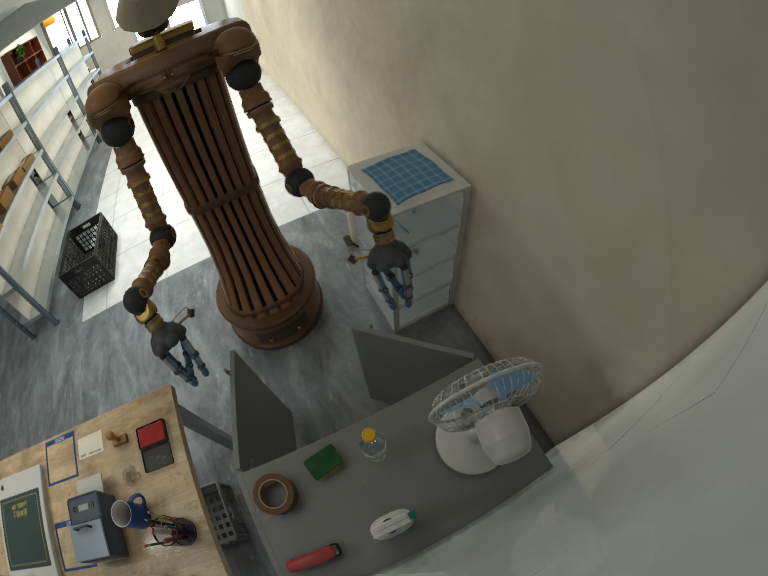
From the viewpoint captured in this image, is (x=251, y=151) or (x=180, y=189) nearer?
(x=180, y=189)

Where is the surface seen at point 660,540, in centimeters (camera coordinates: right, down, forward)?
(16.7, 15.3, 13.7)

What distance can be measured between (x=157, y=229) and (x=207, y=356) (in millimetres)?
1079

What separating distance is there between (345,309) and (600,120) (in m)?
1.704

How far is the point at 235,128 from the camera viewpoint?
4.246 ft

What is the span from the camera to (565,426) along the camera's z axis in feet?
4.748

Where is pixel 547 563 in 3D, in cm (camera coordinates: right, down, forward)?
(14.3, 24.1, 23.2)

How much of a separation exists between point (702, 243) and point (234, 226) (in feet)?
5.752

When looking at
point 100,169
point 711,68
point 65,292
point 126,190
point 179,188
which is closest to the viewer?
point 711,68

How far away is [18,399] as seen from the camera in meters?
1.780

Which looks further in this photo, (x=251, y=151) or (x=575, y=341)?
(x=251, y=151)

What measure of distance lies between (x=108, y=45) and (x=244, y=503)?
1004.6 centimetres

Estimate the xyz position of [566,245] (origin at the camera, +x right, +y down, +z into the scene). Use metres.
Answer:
(0.583, -0.136, 1.059)

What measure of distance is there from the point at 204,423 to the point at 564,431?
1538 millimetres

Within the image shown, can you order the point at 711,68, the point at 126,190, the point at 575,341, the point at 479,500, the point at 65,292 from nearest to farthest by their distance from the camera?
the point at 711,68 < the point at 479,500 < the point at 575,341 < the point at 65,292 < the point at 126,190

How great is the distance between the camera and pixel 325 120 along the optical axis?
116.54 inches

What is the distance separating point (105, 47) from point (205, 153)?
9.115m

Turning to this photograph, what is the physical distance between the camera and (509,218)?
1.288 meters

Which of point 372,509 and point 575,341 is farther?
point 575,341

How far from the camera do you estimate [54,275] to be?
91.26 inches

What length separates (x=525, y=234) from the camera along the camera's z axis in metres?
1.238

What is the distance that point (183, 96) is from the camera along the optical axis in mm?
1062

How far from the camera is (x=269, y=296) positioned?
1.814 metres
